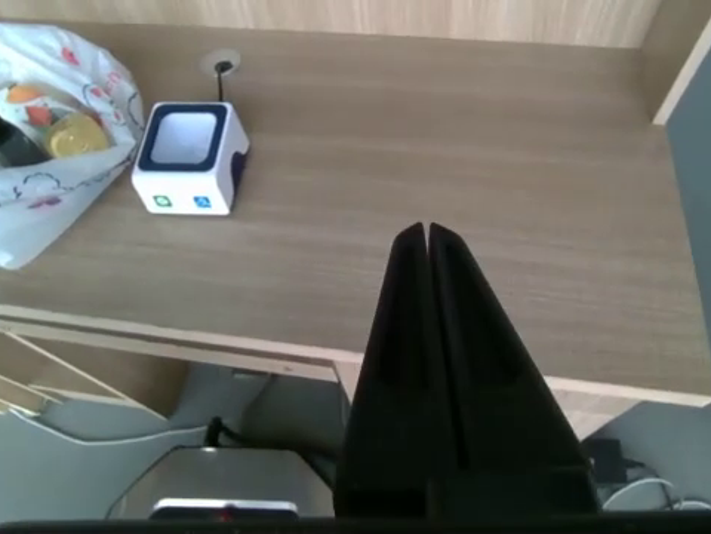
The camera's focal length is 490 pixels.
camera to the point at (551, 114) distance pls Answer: Around 59.7 centimeters.
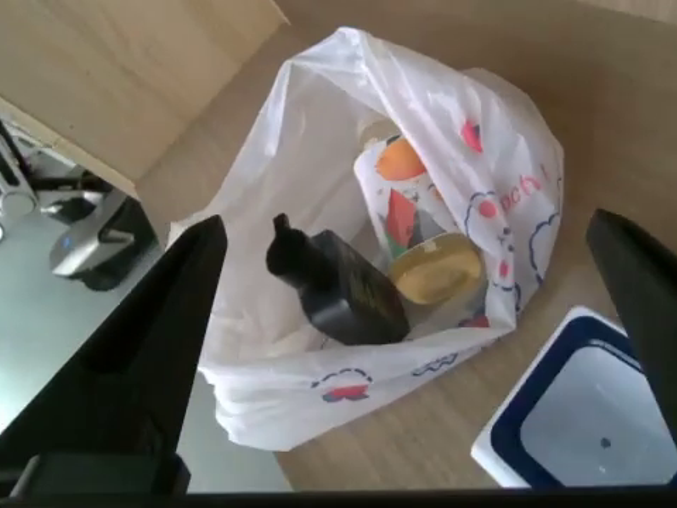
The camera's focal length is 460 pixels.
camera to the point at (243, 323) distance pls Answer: Around 36.7 centimeters.
